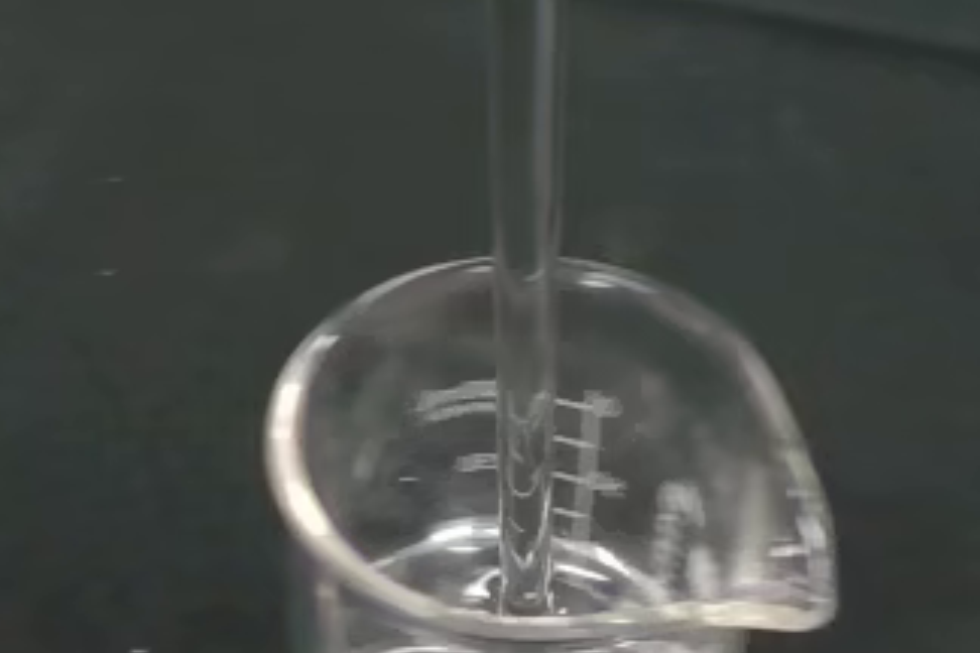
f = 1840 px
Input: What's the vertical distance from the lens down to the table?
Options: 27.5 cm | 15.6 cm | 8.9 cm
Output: 27.5 cm
